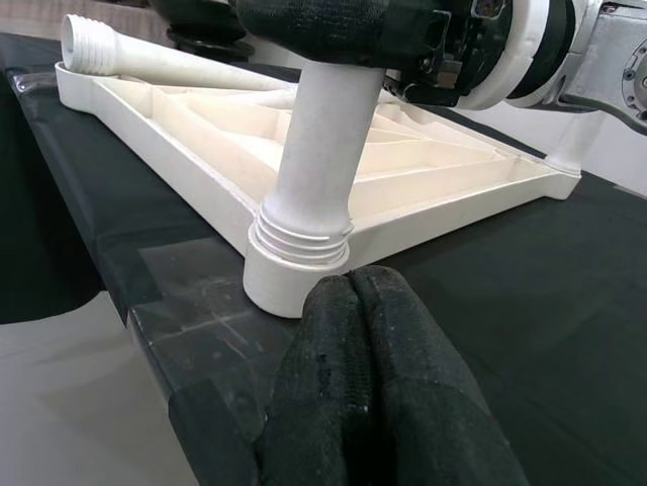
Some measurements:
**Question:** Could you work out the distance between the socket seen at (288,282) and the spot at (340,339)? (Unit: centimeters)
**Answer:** 12.2

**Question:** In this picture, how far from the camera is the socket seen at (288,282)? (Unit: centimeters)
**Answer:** 18.7

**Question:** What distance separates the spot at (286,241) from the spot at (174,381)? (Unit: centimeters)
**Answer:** 7.2

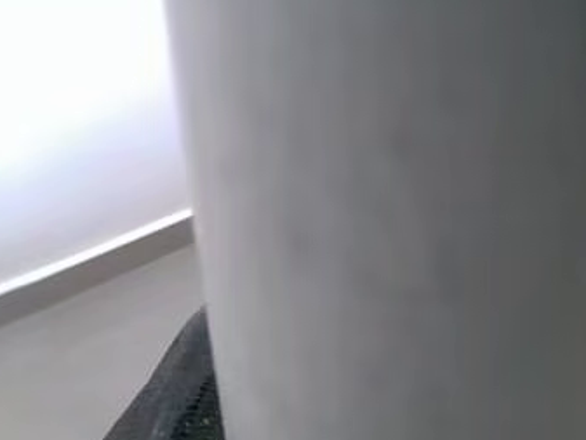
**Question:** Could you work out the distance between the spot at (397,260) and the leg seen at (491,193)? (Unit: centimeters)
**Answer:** 0.8

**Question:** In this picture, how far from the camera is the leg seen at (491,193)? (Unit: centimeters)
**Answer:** 4.6

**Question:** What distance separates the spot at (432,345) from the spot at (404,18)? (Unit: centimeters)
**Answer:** 2.3

